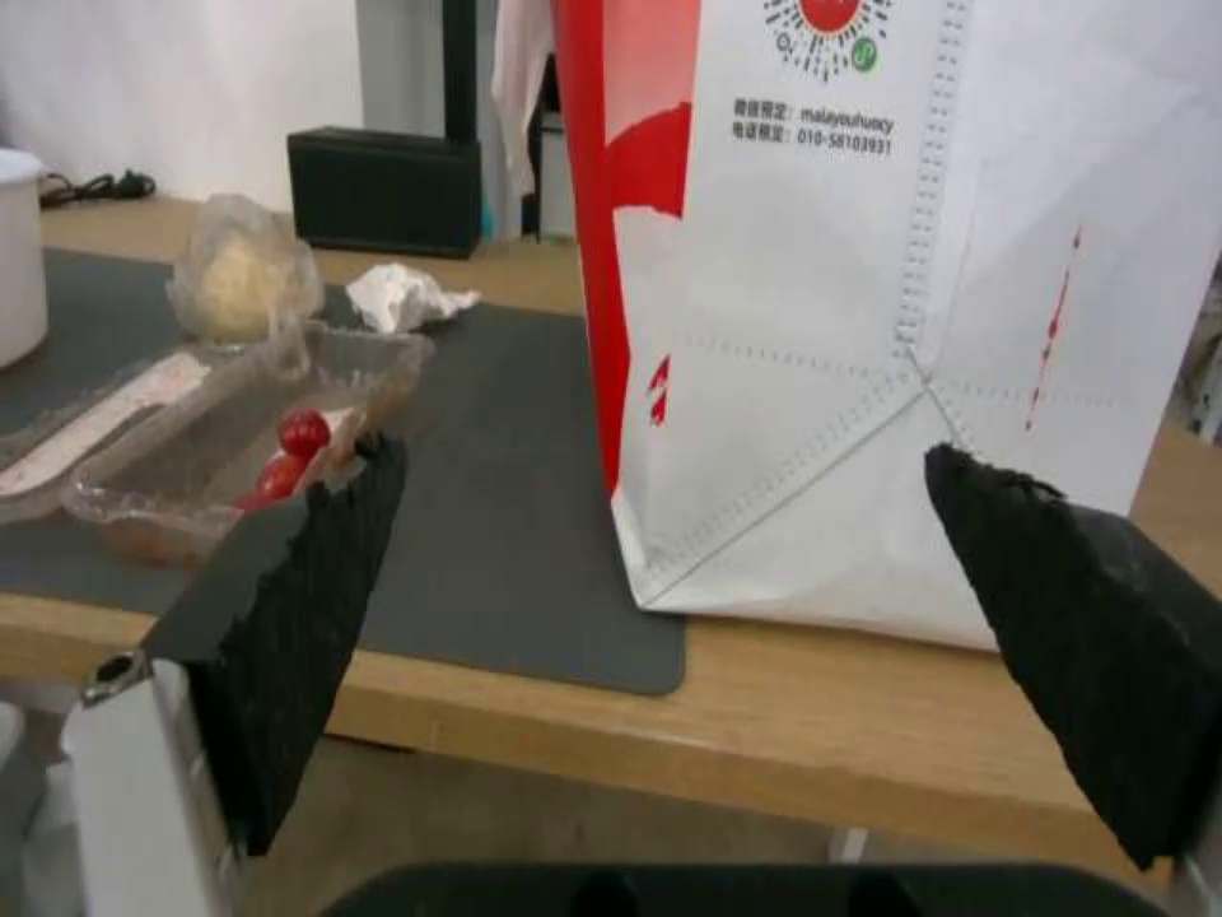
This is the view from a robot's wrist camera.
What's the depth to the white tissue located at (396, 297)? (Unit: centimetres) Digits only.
50.2

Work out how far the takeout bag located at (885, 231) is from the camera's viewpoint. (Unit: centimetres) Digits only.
22.2

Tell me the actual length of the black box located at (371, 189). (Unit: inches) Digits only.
8.4

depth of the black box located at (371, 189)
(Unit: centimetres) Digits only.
71.2

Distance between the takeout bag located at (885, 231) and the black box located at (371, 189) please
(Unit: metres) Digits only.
0.642

